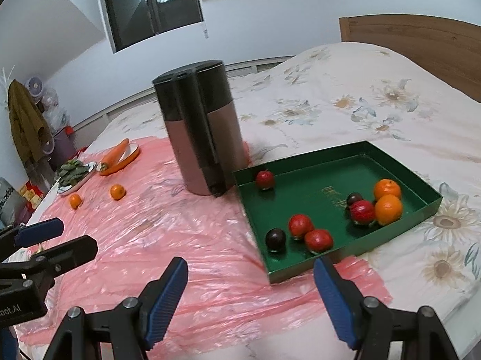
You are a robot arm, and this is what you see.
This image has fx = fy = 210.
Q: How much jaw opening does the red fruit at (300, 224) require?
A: 3.0 cm.
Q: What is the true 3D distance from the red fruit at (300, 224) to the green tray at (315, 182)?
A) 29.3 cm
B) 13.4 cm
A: B) 13.4 cm
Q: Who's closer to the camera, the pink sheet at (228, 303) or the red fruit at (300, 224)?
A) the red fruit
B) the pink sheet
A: B) the pink sheet
